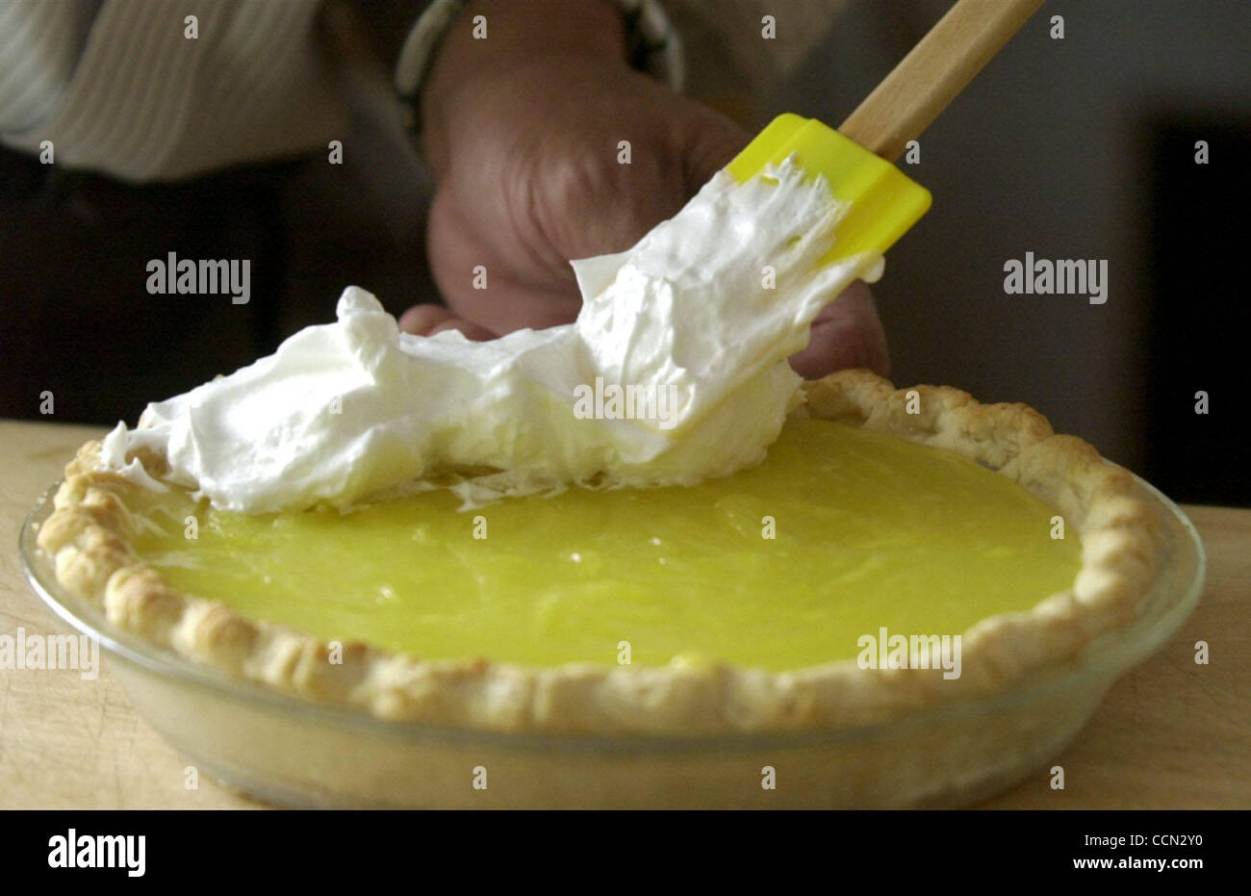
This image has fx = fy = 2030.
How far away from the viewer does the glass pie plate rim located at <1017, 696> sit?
That's 39.7 centimeters.
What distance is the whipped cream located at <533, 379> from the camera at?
Maybe 49.3 centimeters.
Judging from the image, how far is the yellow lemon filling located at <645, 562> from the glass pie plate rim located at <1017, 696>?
10.3 centimeters or so.
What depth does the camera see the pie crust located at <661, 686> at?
39.0 centimeters or so.
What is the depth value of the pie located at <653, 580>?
It's 45.7 centimeters away.
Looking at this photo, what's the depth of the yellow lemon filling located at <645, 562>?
Roughly 46.6 centimeters.
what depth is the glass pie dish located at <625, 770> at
That's 38.5 centimeters.
